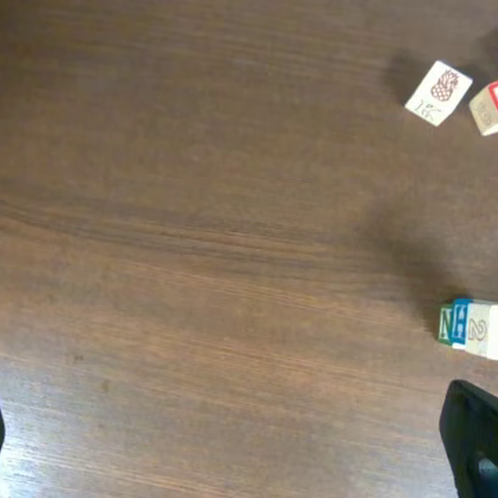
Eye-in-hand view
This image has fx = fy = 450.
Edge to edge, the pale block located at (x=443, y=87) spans 3.0 centimeters.
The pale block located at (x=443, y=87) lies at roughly 32.8 centimeters from the camera.
